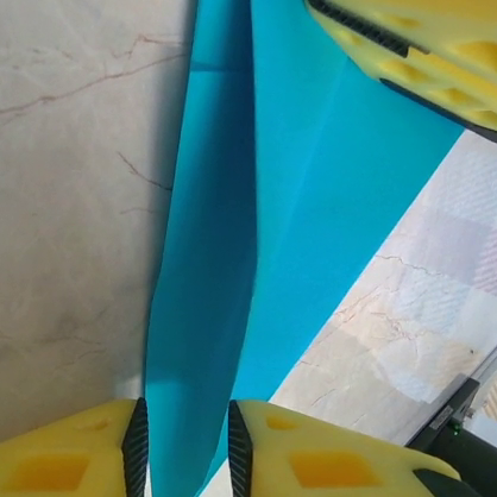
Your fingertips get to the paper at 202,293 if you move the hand 0.3 centimetres right, 2.3 centimetres up and 1.2 centimetres forward.
